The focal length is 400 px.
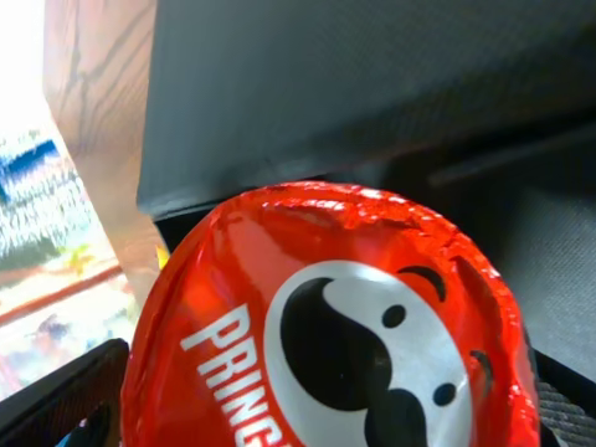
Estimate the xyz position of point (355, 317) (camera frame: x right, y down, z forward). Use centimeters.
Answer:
(1.1, 1.8, 7.9)

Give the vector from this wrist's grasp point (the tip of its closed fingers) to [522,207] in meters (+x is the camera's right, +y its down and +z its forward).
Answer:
(0.064, -0.039, 0.021)

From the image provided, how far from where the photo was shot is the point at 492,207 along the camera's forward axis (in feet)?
0.401

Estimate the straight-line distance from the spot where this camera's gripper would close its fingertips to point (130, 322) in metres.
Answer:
0.980

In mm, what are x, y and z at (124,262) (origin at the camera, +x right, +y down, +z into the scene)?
(-295, 67, 689)

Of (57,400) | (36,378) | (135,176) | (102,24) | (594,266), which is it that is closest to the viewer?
(57,400)

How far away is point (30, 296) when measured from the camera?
866 mm

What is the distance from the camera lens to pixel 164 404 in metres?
0.080

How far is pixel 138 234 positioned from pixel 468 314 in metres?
0.510

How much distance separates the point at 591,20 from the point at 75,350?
104.4cm

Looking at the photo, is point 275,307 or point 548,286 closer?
point 275,307

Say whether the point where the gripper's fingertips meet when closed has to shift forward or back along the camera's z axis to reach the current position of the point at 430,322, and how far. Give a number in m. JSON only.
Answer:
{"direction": "back", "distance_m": 0.019}

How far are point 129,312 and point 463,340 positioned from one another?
1009 millimetres

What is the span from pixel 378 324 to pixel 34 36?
0.655 m

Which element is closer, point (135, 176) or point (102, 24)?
point (102, 24)

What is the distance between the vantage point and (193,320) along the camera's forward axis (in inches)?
3.28

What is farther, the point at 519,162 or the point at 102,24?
the point at 102,24

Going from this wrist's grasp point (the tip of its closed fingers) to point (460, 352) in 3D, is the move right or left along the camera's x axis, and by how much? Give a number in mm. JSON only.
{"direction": "right", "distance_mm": 29}

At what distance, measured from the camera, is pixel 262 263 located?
3.29 inches

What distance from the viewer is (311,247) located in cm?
8.3

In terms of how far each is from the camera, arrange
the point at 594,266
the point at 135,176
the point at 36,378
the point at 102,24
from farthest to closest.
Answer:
the point at 36,378 > the point at 135,176 > the point at 102,24 > the point at 594,266

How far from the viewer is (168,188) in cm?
12.6

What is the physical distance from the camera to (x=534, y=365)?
75 millimetres

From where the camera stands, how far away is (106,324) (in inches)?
36.88

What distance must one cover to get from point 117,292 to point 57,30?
0.659 meters

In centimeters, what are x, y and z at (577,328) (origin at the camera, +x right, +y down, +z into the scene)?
(8.3, 3.1, 11.7)

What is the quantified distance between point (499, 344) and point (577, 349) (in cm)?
7.0
